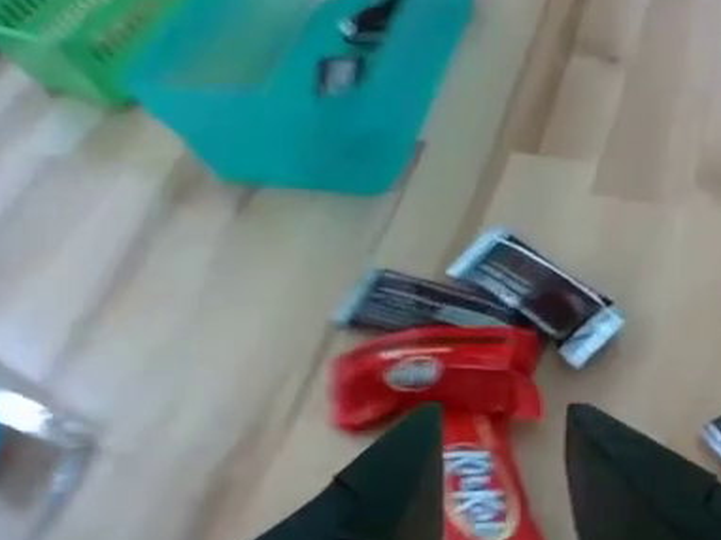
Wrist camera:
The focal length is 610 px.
### up or down in the picture so the gripper points at the red bar at (474, 476)
down

### What's the forward offset of the red bar at (474, 476) from the fingertips along the tool axis, in cm? Roughly is fine. Write numbers in words.
eight centimetres

